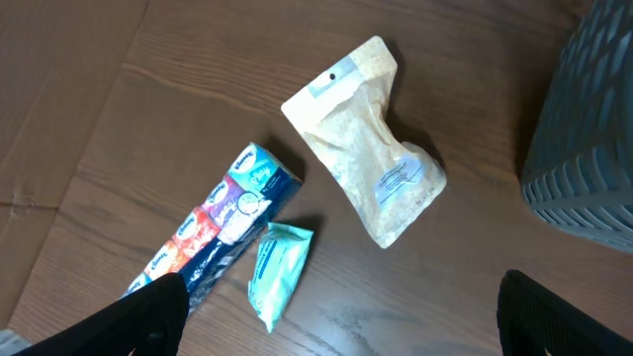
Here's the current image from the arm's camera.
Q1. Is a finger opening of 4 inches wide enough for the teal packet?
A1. yes

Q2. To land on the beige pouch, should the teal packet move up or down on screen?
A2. up

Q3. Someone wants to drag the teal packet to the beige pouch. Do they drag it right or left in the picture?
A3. right

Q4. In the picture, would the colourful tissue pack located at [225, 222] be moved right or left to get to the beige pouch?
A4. right

